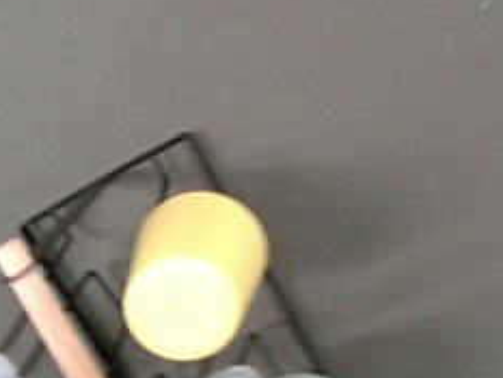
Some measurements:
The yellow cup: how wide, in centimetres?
6.6 centimetres
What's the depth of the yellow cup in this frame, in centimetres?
41.4 centimetres
